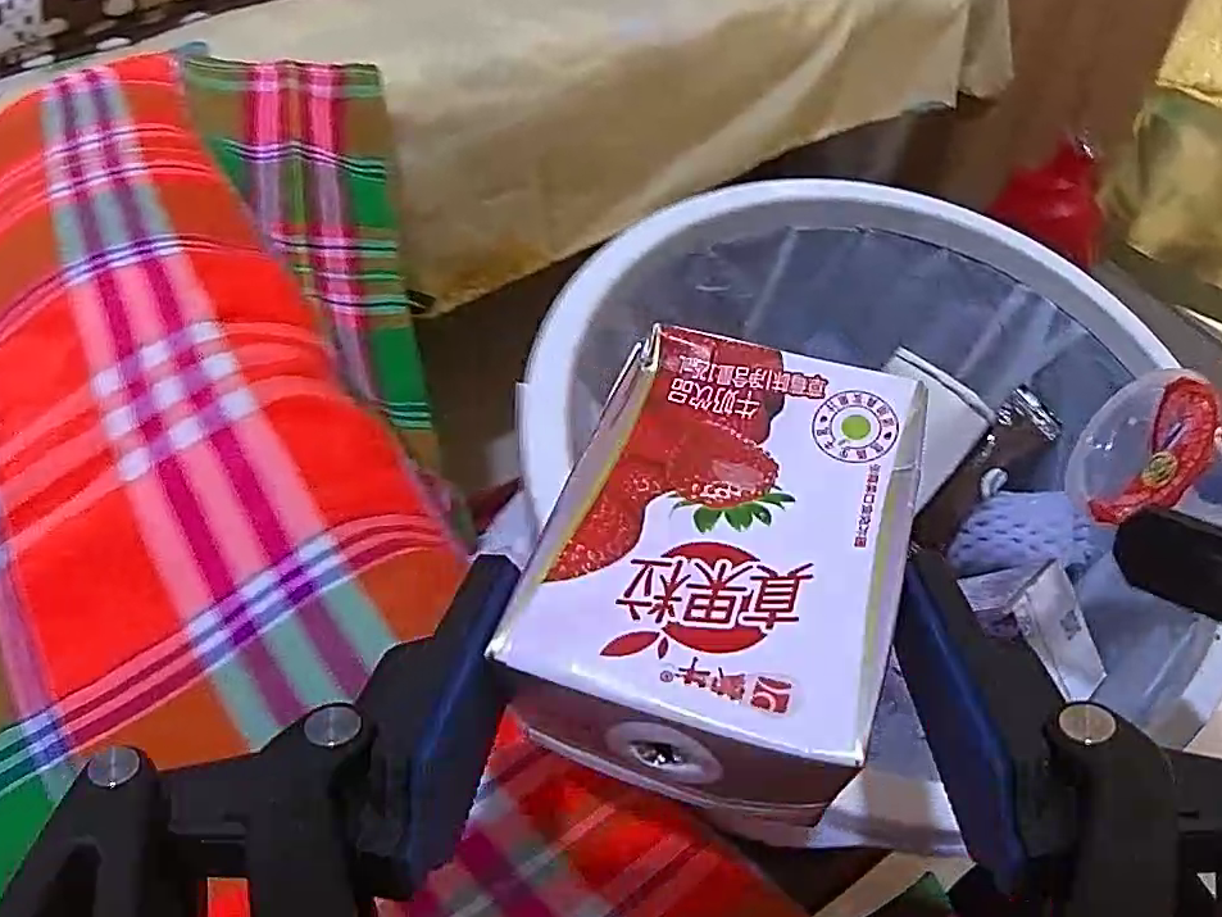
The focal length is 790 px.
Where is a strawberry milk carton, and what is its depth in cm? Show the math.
Location: (723, 570)
Opposite edges: (538, 535), (897, 617)
Apparent size = √((897 − 538)² + (617 − 535)²) = 368 px
Physical size ≈ 5.1 cm
Depth = focal length × physical size ÷ apparent size = 790 × 5.1 ÷ 368 = 10.9 cm
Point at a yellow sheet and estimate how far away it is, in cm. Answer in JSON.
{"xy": [659, 44], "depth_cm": 58.9}
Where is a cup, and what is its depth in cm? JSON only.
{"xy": [1153, 454], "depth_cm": 17.0}
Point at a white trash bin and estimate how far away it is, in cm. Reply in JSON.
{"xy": [595, 300], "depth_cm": 23.9}
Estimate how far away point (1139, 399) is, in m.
0.183
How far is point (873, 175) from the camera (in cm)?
103.5
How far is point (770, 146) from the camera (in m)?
0.748
